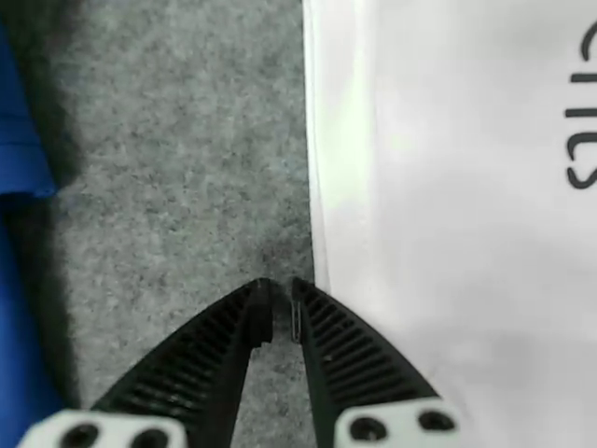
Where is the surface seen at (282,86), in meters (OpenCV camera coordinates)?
(-0.002, -0.036, 0.112)

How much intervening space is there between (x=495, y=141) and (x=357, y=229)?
43 millimetres

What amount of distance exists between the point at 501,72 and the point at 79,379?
146 mm

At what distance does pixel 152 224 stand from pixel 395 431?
3.19 inches

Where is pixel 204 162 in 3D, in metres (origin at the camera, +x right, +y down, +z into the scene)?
(-0.023, -0.016, 0.116)

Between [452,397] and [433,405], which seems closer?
[433,405]

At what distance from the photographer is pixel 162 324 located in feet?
0.405

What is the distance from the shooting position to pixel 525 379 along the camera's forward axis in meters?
0.121

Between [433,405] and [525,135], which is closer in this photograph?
[433,405]

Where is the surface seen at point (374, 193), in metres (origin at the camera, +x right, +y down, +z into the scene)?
(0.024, -0.008, 0.116)

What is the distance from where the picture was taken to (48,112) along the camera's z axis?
0.114 metres

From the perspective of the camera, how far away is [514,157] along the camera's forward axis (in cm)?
11.4

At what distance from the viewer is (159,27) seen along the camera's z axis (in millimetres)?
109

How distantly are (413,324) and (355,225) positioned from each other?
0.032 meters

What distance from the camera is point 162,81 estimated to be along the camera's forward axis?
4.41 inches

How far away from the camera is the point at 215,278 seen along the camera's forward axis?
12.1 cm

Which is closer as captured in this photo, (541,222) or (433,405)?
(433,405)

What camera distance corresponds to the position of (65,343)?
0.410ft

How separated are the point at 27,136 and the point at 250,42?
61 mm

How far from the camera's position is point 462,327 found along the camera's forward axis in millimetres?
120

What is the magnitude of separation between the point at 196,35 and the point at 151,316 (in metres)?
0.078
